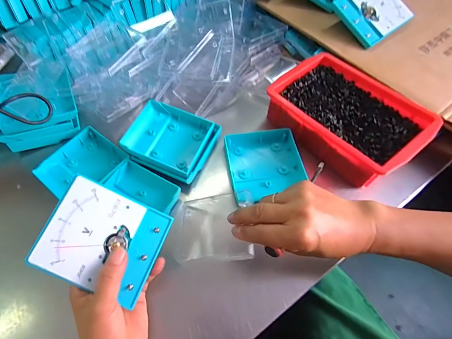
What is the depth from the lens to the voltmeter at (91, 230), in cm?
29.1
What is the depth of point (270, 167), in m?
0.397
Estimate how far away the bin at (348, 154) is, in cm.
41.9
